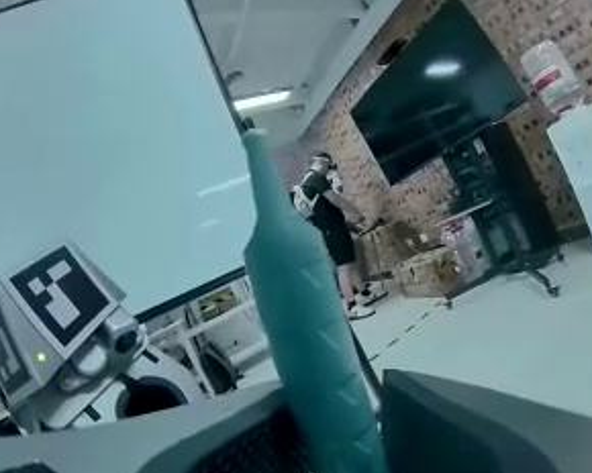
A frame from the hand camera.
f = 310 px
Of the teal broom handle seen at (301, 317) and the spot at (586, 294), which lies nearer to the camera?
The teal broom handle seen at (301, 317) sits closer.
